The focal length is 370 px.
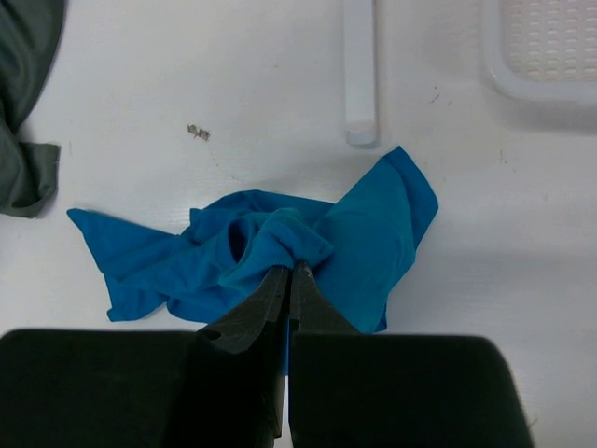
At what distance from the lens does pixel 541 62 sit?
1.138 ft

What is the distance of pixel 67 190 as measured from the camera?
0.45 m

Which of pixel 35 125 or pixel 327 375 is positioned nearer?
pixel 327 375

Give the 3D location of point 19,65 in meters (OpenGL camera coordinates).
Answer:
(-0.358, 0.193, -0.451)

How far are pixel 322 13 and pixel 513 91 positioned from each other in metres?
0.21

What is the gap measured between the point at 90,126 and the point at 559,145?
0.52 meters

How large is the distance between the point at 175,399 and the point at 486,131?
0.39 meters

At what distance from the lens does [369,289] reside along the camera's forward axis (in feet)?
0.62

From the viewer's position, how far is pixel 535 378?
0.34 metres

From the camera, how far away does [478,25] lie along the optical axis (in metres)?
0.36

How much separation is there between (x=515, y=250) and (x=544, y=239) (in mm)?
28

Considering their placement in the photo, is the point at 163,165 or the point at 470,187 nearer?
the point at 470,187

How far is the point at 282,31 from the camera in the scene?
40.2 cm

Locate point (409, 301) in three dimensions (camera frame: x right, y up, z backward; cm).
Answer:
(10.3, -8.1, -36.9)

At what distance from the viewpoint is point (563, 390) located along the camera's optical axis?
33.9 cm

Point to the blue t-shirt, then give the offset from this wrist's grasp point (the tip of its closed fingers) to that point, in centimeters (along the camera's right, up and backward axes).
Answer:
[364,233], offset (3.7, 1.2, -5.2)

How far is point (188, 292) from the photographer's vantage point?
0.36 meters

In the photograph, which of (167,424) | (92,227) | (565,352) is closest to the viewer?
(167,424)
